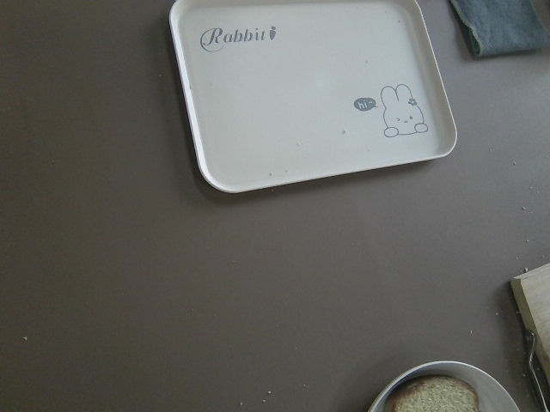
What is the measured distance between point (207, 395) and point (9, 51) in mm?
374

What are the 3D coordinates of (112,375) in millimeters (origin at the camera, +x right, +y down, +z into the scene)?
(-142, 146, 348)

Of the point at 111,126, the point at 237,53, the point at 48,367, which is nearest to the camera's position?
the point at 48,367

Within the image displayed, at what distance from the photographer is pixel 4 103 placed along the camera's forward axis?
369 mm

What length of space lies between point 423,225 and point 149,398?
33.2 cm

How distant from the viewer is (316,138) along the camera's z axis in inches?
17.34

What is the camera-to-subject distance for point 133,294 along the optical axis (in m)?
0.365

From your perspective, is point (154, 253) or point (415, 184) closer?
point (154, 253)

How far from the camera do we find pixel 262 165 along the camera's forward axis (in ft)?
1.374

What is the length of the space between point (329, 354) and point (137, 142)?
28.4 centimetres

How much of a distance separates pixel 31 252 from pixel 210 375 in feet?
0.637

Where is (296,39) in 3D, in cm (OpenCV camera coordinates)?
(2.5, -19.4, 45.9)

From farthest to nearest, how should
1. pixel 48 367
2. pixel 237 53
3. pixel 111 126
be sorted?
pixel 237 53, pixel 111 126, pixel 48 367

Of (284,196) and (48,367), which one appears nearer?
(48,367)

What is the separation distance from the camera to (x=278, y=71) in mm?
445

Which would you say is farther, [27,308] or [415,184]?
[415,184]

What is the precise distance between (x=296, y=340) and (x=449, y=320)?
0.579ft

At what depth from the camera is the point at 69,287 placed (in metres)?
0.353

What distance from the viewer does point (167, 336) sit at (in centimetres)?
36.5

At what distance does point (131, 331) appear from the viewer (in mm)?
359

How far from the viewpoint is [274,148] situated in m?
0.426

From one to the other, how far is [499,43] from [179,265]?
49.4 centimetres

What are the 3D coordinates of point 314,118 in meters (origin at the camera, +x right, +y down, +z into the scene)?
(0.044, -0.101, 0.445)
